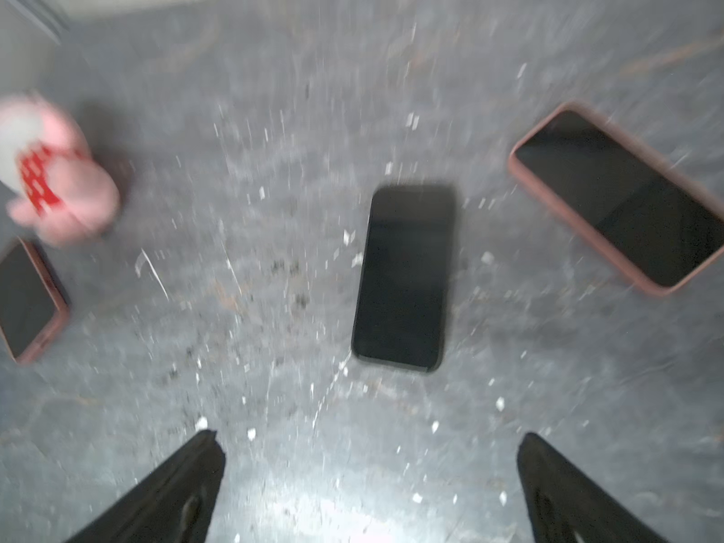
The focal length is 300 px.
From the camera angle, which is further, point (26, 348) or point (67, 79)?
point (67, 79)

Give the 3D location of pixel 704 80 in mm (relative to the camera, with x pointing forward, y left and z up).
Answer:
(233, -273, 142)

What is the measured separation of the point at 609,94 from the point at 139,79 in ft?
1.768

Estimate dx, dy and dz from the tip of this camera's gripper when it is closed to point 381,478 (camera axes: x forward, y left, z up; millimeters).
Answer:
(129, -11, -92)

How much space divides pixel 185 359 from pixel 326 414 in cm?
14.6

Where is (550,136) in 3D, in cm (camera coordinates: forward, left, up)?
(24.5, -15.6, 10.3)

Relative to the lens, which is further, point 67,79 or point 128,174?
point 67,79

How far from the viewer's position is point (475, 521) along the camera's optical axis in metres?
0.203

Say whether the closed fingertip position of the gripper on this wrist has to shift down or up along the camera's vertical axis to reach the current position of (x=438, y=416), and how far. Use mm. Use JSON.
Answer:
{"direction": "down", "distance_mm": 50}

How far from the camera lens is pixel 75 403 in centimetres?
31.0

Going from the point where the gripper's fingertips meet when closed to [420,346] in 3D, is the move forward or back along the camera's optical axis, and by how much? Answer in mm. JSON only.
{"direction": "forward", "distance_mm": 141}

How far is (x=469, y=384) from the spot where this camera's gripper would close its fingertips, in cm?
15.2

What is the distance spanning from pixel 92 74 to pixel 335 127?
395mm

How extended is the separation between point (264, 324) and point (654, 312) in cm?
30.2

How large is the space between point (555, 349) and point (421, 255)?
0.386 ft

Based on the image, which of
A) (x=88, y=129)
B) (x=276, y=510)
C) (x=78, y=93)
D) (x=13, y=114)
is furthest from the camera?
(x=78, y=93)

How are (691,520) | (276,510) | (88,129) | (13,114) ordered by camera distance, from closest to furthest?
(691,520)
(276,510)
(13,114)
(88,129)

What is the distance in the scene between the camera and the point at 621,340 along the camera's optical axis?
0.206 meters

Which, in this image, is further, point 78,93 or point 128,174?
point 78,93

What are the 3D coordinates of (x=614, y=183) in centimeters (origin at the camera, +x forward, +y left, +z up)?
(22.4, -19.2, 6.2)

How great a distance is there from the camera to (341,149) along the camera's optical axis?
0.999ft

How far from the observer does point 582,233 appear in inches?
8.81

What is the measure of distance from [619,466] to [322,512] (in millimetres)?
205

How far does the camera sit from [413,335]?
0.239 m

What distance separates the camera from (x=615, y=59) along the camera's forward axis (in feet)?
0.838

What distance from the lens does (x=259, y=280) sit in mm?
292

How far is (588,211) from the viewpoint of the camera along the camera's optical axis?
0.224 meters
